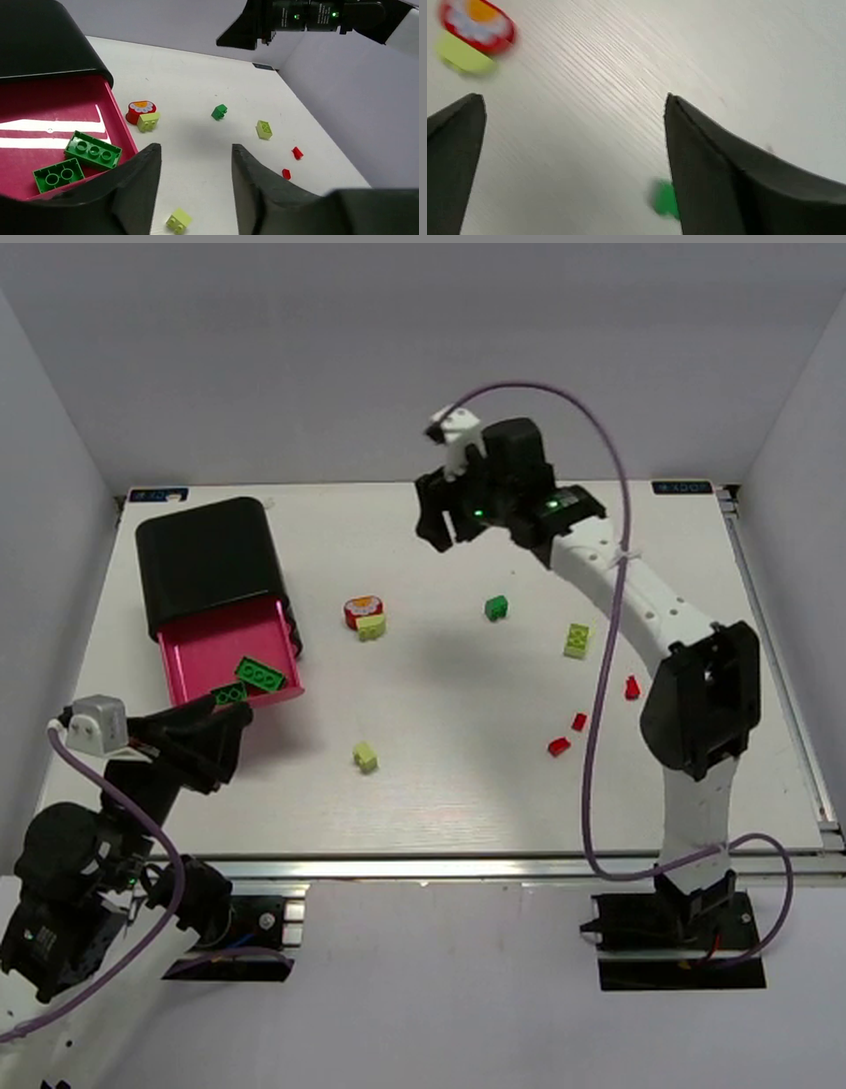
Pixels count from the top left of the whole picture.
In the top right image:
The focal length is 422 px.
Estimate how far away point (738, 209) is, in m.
0.075
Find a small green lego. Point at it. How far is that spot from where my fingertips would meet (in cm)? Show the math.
Where the fingertips would meet: pixel (573, 104), depth ≈ 14.9 cm
Small green lego: pixel (665, 198), depth ≈ 33.5 cm
Ahead = object depth − fingertip depth = 33.5 − 14.9 = 18.6 cm
Right of the fingertips ≈ 6.5 cm
Down from the fingertips ≈ 9.6 cm
Total distance = √(ahead² + right² + down²) = √(18.6² + 6.5² + 9.6²) = 21.9 cm
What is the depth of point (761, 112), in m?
0.357
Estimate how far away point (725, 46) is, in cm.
36.7
